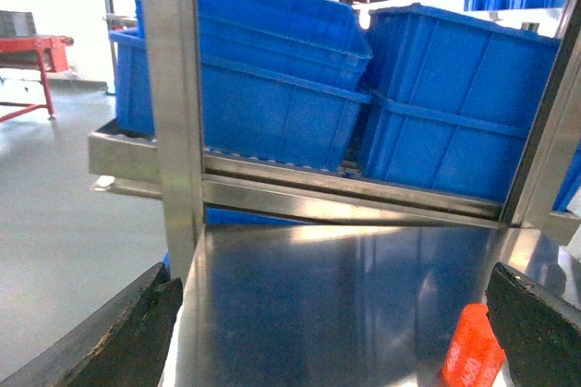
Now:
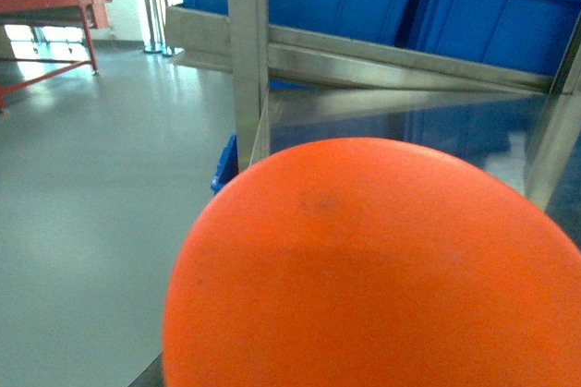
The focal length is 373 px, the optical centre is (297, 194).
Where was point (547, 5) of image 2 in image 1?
[492, 138]
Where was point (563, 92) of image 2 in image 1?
[512, 223]
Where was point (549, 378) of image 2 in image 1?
out of view
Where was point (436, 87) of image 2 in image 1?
[385, 218]
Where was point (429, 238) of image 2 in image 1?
out of view
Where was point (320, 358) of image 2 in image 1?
out of view
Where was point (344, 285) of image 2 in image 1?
out of view
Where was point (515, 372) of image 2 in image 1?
out of view
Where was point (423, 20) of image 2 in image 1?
[371, 146]
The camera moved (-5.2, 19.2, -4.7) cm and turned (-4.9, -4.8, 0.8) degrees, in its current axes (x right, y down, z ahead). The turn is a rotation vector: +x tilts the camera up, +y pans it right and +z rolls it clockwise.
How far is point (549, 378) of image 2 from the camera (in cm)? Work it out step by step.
Same point in image 1: out of view, so can't triangulate
Depth ≈ 5.3 cm
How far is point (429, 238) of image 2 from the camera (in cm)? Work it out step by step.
Same point in image 1: out of view, so can't triangulate
Depth ≈ 6.6 cm
